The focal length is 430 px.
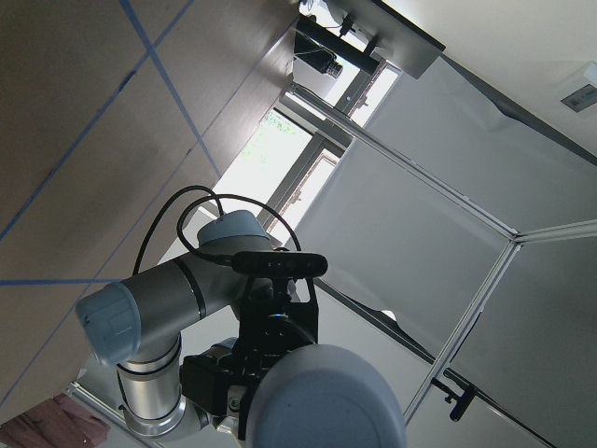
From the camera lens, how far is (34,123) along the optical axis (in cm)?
49.0

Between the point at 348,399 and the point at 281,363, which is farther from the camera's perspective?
the point at 281,363

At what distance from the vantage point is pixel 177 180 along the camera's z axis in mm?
1014

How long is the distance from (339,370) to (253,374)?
112 mm

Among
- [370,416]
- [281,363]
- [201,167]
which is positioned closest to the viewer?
[370,416]

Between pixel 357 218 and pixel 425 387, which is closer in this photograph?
pixel 425 387

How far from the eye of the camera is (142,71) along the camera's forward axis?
2.020 feet

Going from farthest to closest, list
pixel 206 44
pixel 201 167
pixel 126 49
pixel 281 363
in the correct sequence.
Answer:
pixel 201 167 > pixel 206 44 > pixel 126 49 > pixel 281 363

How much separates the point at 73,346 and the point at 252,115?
764 millimetres

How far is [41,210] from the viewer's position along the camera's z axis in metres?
0.61

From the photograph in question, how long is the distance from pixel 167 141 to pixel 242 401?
0.66 meters

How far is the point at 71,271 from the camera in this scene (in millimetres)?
810

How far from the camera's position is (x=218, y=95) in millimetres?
922

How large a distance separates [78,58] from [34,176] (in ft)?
0.54

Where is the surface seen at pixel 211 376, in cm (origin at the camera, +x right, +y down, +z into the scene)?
(-6.1, 10.5, 30.2)

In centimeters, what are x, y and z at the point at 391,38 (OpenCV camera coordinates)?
(21.6, -43.7, 101.0)

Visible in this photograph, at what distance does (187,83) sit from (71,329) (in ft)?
2.08

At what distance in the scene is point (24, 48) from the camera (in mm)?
415

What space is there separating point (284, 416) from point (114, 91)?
520 millimetres

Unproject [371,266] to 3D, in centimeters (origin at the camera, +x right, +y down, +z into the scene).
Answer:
(44.9, 24.9, 265.6)

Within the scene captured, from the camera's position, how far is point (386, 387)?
244mm

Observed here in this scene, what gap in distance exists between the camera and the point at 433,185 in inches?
55.14

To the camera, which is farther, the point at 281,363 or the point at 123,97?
the point at 123,97
